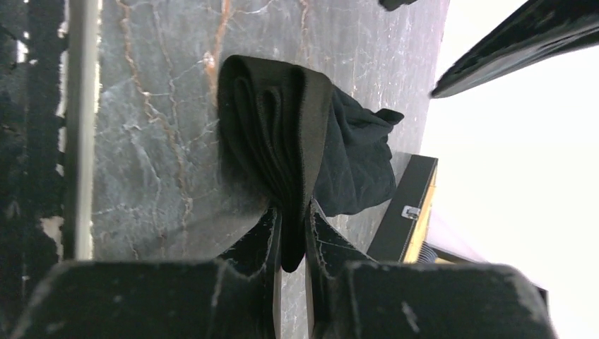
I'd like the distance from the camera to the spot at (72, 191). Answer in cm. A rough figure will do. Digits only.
9

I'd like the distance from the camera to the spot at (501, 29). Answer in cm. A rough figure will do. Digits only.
10

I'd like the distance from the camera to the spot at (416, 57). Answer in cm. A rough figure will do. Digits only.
47

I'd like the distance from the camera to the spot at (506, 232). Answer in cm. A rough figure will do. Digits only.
65

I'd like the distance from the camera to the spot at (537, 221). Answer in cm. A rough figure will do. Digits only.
62

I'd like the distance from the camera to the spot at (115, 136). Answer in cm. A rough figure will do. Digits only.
10

